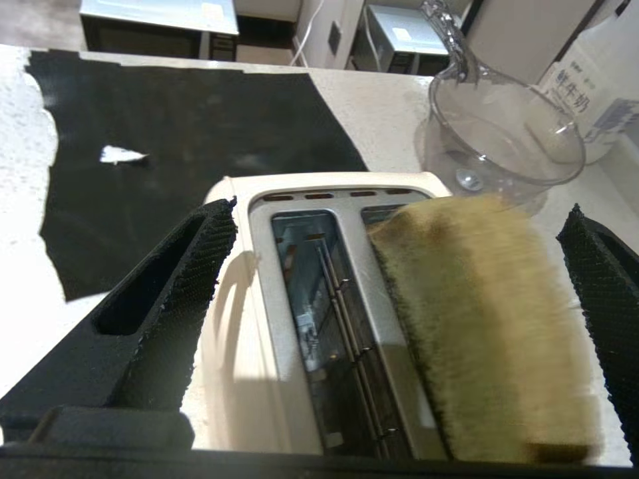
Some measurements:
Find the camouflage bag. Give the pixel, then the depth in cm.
I don't see the camouflage bag anywhere in the frame.
